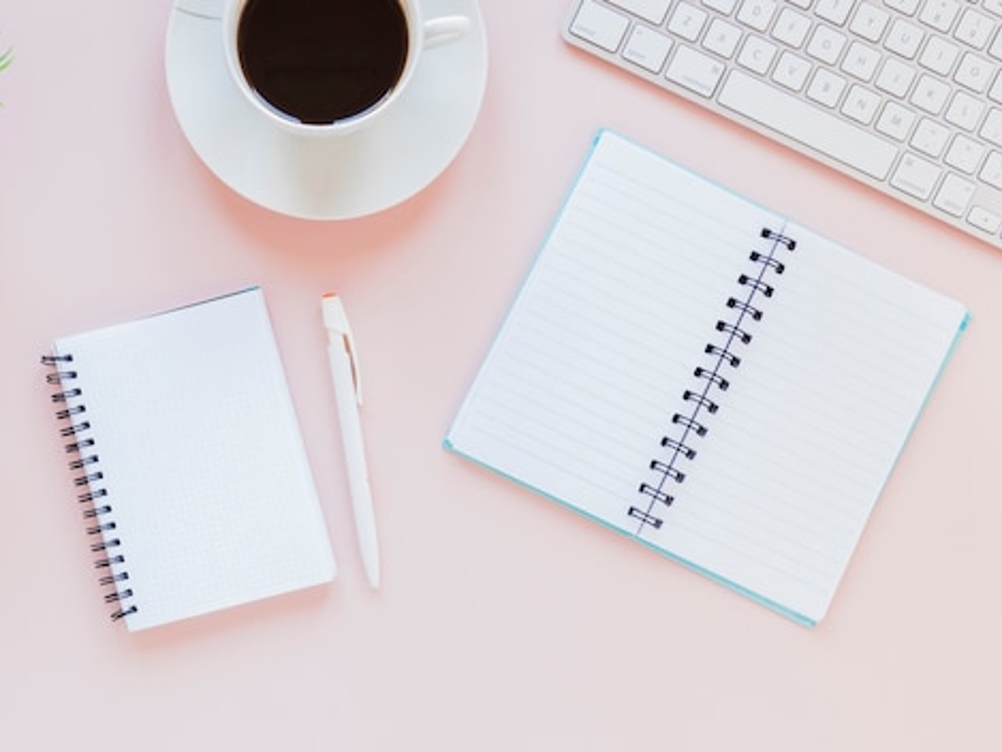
open gripper how much for the white pen? [inches] About 0.4 inches.
To pick up the large spiral notebook at <706, 379>, how wide is it across? [inches] About 8.0 inches.
real length of the white pen? [inches] About 5.7 inches.
Estimate the physical length of the keyboard key at <808, 124> from the picture. [inches] About 3.6 inches.
